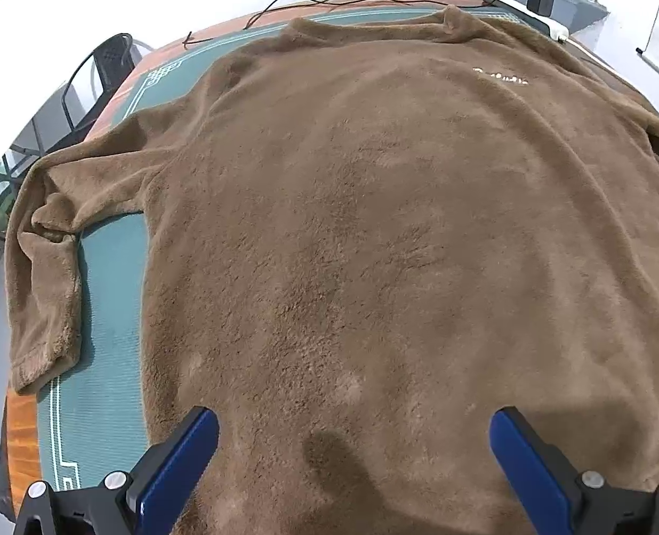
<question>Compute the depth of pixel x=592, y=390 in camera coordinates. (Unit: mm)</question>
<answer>Around 131 millimetres.</answer>
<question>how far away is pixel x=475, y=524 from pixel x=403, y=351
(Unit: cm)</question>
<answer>Straight line: 10 centimetres.</answer>
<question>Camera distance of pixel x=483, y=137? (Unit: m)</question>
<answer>About 0.23 metres from the camera.</answer>
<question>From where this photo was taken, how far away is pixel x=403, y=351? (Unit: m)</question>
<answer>The depth is 0.16 metres.</answer>
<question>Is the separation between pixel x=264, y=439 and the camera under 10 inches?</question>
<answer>Yes</answer>
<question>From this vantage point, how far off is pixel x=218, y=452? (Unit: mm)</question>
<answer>Somewhere near 149 millimetres.</answer>
